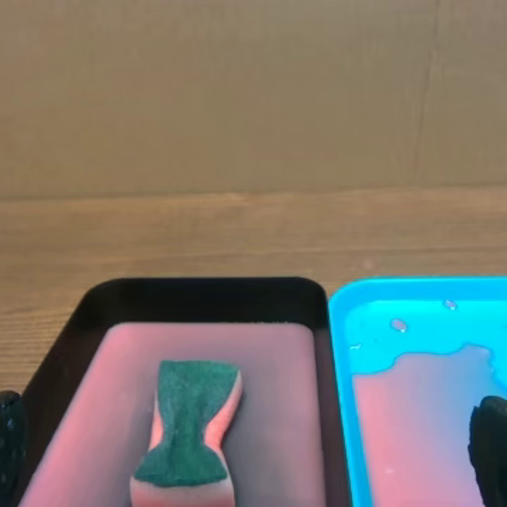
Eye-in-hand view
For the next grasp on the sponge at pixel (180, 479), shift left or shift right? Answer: For the sponge at pixel (180, 479), it's left.
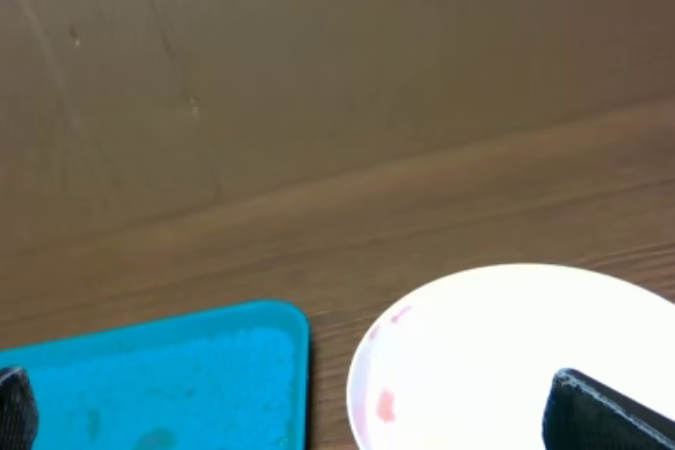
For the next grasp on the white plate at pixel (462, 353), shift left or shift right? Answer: For the white plate at pixel (462, 353), it's right.
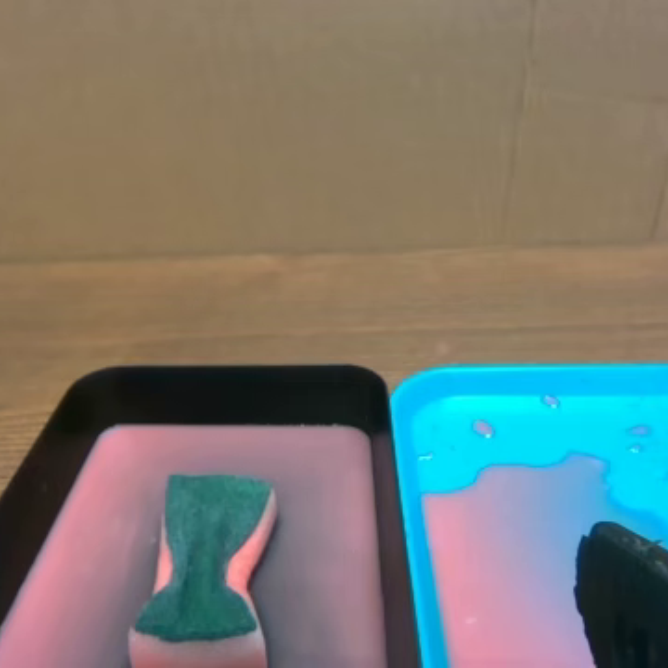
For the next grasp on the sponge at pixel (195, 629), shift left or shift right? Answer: For the sponge at pixel (195, 629), it's left.
